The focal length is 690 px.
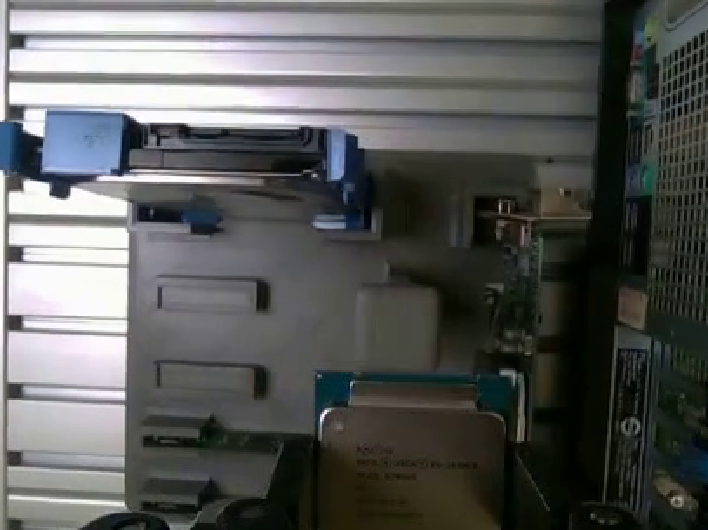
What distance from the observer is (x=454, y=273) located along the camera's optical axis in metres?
0.362

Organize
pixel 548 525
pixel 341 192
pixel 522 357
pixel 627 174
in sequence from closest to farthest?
pixel 548 525 < pixel 341 192 < pixel 522 357 < pixel 627 174

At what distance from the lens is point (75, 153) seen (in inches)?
8.62

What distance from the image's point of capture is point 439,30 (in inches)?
14.43

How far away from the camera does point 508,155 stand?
0.366m

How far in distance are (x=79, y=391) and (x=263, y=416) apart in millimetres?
110

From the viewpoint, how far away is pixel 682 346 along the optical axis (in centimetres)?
26.8

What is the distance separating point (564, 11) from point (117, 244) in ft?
0.900

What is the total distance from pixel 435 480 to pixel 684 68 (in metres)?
0.222

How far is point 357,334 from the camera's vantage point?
0.764 feet

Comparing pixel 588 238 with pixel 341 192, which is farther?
pixel 588 238

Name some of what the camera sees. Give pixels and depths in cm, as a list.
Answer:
- cpu (411, 483): 13.9 cm

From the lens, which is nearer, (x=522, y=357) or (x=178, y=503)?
(x=522, y=357)

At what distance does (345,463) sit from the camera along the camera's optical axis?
14.0 cm

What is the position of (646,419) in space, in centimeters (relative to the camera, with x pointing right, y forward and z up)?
(15.0, 34.8, -7.9)

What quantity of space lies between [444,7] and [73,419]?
0.310 meters

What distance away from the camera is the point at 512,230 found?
0.990 feet

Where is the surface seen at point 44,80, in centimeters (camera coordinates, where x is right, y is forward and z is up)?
(-17.5, 38.5, 10.4)
